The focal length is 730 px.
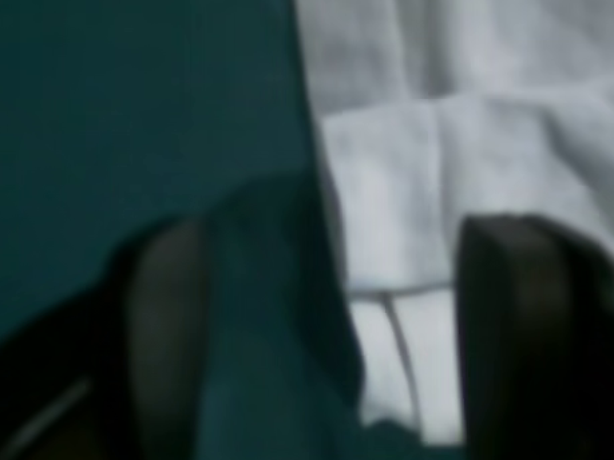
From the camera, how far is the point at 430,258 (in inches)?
7.23

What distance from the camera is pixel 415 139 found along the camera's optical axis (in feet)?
0.610

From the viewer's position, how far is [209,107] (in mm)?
219

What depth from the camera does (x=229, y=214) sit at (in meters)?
0.214

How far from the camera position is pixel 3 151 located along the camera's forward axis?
0.223m

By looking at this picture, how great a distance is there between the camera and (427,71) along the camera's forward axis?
0.205 metres

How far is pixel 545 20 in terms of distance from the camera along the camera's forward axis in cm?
20.9

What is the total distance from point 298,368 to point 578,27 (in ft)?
0.407

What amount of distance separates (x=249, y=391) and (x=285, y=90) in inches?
3.44

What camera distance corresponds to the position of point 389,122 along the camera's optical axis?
0.188m

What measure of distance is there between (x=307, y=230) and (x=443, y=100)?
52mm

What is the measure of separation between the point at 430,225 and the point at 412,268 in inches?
0.46

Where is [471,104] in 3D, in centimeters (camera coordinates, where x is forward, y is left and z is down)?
(19.0, -4.3, -3.2)

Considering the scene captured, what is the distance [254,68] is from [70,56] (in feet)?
0.177

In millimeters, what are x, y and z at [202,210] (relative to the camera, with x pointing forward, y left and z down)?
(215, 29, -5)

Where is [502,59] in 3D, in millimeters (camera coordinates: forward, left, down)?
(206, -54, -46)

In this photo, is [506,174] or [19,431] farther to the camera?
[506,174]

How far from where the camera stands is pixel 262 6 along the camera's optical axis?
221 millimetres

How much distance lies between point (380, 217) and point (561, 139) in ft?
0.169

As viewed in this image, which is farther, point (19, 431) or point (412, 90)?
point (412, 90)
